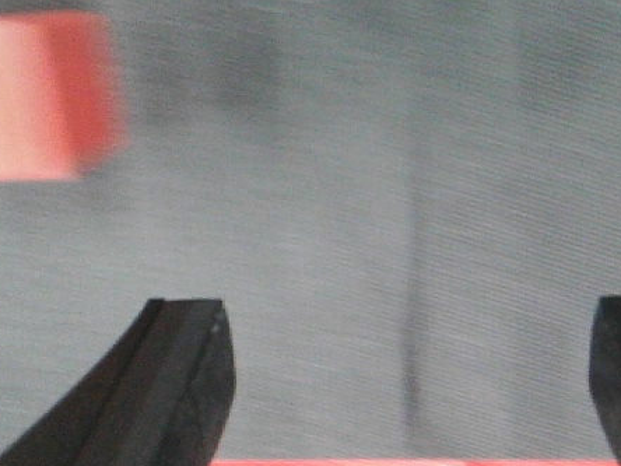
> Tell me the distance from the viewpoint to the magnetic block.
About 14.8 centimeters.
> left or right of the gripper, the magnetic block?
Left.
